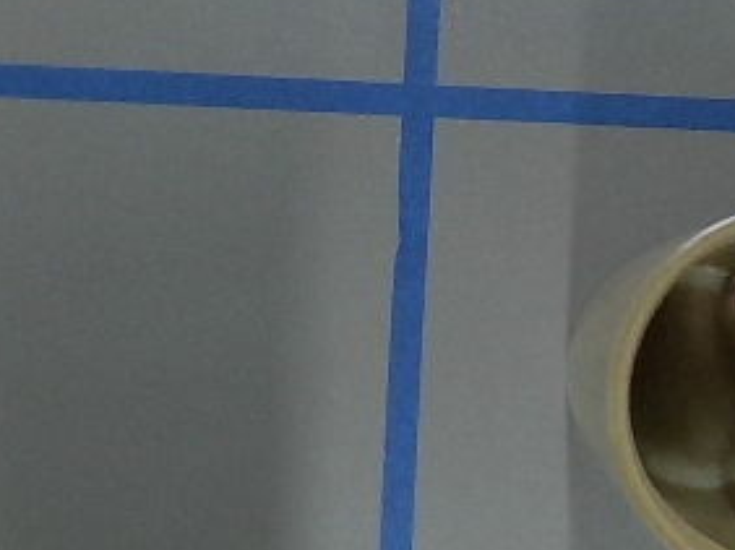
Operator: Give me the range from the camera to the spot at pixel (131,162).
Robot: 37.6 centimeters.
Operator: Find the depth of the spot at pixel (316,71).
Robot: 37.1 centimeters.
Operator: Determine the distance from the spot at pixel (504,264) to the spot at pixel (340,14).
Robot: 9.1 centimeters.
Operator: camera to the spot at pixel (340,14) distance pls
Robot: 37.1 centimeters.
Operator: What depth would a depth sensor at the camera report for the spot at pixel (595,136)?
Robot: 36.3 centimeters.
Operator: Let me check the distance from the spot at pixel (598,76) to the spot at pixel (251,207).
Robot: 11.3 centimeters.
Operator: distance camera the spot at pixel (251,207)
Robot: 37.2 centimeters.
